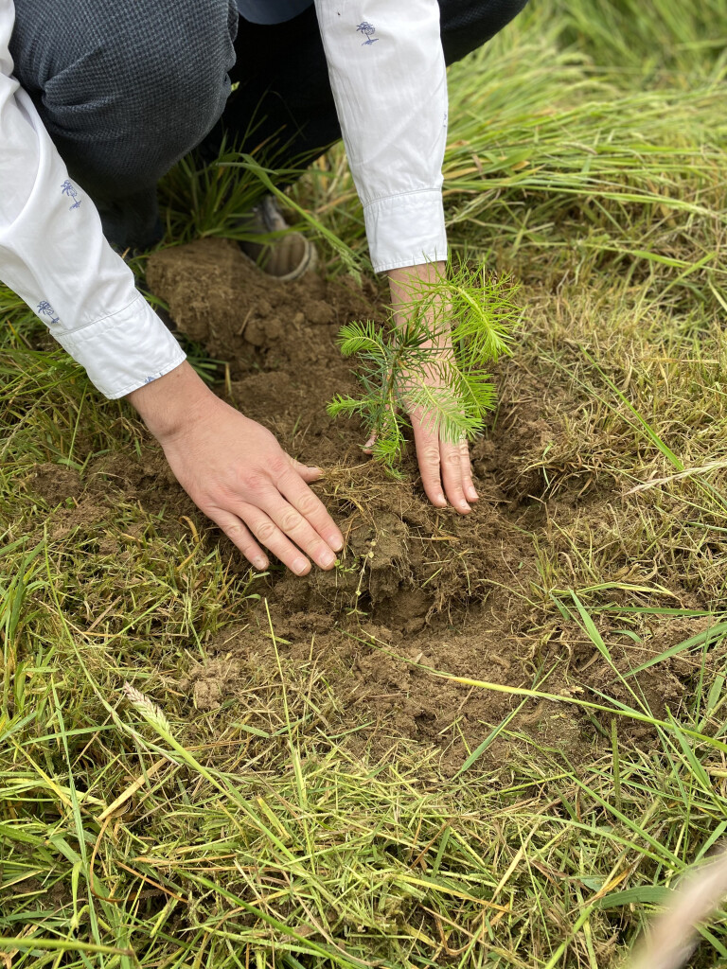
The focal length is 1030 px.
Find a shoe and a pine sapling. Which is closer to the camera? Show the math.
Shoe: pixel (278, 248), depth ≈ 109.8 cm
Pine sapling: pixel (431, 361), depth ≈ 82.7 cm
Comparison: 82.7 < 109.8
Answer: pine sapling
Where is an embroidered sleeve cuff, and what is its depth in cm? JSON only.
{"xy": [124, 349], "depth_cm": 83.3}
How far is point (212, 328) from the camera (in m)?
1.004
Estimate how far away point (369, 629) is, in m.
0.877
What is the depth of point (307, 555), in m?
0.877
